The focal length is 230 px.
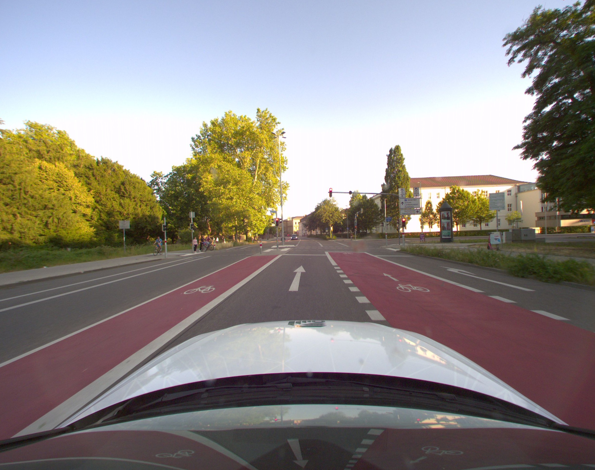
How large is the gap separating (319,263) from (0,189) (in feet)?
122

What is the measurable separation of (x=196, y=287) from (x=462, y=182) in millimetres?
77306

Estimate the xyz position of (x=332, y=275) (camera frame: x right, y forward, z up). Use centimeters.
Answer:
(132, 848, -148)

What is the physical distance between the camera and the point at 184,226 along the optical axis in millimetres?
56238

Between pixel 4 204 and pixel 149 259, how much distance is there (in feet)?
78.5

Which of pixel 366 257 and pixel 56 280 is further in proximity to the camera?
pixel 366 257

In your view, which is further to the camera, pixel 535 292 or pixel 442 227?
pixel 442 227

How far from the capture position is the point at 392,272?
893cm

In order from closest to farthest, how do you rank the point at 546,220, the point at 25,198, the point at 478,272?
the point at 478,272 < the point at 25,198 < the point at 546,220

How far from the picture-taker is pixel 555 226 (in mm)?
44191

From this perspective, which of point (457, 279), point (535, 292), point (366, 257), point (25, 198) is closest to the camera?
point (535, 292)

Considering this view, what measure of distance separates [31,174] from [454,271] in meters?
46.5

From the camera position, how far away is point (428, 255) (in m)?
14.8

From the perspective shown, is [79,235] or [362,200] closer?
[79,235]

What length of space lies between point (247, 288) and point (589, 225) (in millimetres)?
69377

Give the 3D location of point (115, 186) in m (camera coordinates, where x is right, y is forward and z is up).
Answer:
(-31.65, 40.53, 8.42)

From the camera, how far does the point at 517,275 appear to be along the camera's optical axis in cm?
790

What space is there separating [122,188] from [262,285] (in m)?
44.8

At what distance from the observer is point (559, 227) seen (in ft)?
146

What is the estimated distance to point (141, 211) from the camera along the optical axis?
39985mm

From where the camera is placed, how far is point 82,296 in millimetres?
6814

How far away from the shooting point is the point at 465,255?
11.7 meters

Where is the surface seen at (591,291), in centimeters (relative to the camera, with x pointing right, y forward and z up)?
(757, 562, -144)
